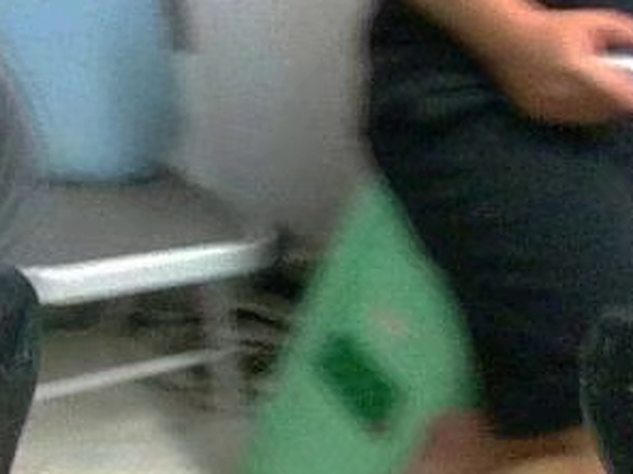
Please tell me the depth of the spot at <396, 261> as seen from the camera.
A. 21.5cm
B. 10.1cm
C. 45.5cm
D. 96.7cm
D.
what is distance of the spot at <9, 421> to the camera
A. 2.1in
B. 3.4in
B.
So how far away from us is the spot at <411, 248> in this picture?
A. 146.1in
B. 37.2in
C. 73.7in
B.
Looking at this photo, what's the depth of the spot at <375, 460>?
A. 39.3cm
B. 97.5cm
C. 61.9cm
B.
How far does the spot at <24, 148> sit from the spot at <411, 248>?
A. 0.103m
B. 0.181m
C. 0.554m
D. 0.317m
C.
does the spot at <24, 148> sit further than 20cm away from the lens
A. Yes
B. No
A.
